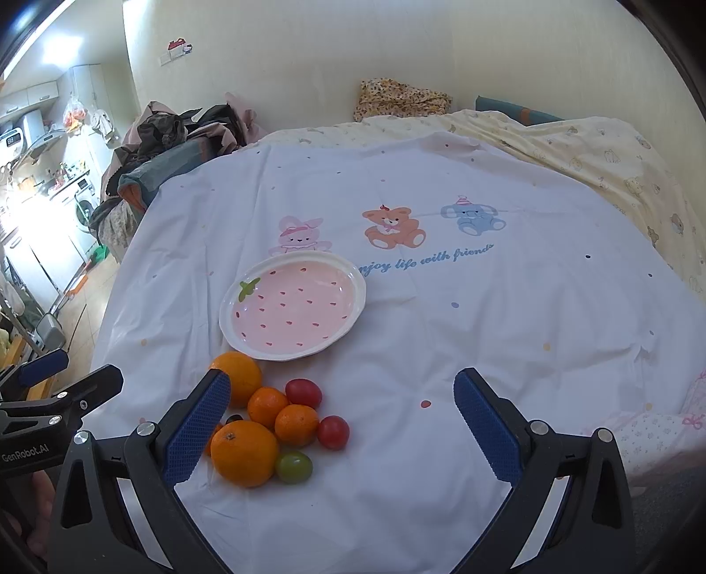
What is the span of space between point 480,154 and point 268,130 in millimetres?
1284

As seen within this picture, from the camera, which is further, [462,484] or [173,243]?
[173,243]

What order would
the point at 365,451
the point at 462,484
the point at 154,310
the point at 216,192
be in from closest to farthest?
the point at 462,484 → the point at 365,451 → the point at 154,310 → the point at 216,192

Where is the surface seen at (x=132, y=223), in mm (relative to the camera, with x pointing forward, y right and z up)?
(683, -697, 232)

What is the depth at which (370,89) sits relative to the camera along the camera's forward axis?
1274mm

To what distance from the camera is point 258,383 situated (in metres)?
0.26

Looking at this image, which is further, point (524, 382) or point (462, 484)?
point (524, 382)

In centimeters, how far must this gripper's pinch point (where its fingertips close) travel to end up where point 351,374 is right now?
15.8

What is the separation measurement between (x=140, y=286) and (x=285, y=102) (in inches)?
57.30

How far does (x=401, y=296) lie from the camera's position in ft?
1.15

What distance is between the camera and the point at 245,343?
31.7 centimetres

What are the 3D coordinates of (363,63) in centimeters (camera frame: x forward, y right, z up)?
(121.1, 13.0, 139.5)

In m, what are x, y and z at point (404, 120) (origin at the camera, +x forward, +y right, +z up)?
(1.060, 0.291, 0.808)

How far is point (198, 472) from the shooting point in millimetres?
197

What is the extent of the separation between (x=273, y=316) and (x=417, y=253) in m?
0.23

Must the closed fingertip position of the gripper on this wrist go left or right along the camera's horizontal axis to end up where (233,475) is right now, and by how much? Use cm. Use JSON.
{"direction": "left", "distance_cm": 9.2}

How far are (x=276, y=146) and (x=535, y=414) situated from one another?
0.97 metres

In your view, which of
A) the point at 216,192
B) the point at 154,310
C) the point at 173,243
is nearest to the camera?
the point at 154,310

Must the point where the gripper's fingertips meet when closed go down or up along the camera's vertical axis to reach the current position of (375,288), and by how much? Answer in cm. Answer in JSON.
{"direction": "up", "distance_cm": 4.3}

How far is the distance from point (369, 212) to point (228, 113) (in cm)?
116.1

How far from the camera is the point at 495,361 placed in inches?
10.20

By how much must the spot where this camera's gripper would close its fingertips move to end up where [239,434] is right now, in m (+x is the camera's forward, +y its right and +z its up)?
(0.068, -0.088, -0.083)

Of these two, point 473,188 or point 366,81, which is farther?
point 366,81

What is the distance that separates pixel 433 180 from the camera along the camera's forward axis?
0.59 metres

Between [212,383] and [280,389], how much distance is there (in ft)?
0.65

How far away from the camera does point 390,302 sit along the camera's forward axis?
1.128ft

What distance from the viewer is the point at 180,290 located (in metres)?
0.39
